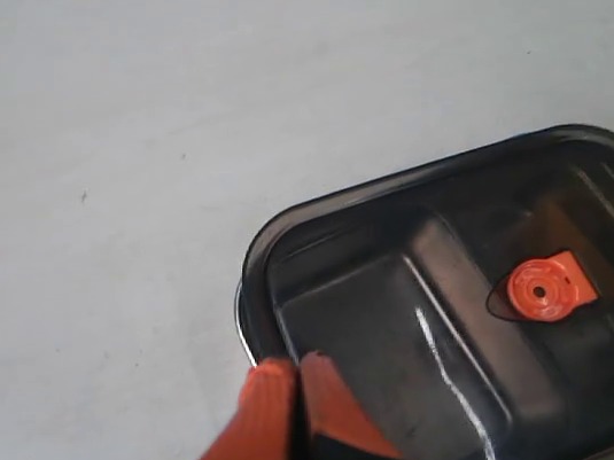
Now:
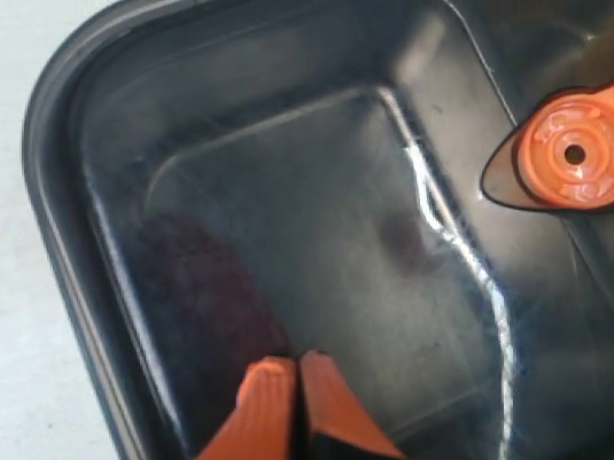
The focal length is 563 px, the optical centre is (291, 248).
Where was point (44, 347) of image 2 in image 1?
hidden
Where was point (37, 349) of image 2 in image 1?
hidden
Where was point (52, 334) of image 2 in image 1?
hidden
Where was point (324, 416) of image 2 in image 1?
on the gripper
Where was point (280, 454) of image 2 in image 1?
on the gripper
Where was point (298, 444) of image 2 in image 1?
on the gripper
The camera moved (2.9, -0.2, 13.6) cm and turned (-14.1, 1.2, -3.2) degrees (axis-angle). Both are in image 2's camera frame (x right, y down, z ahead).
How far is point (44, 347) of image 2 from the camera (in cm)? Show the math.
In image 1: hidden, so can't triangulate
Depth by eye ≈ 16.9 cm
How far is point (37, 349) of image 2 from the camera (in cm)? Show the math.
In image 1: hidden, so can't triangulate
Depth by eye ≈ 16.9 cm
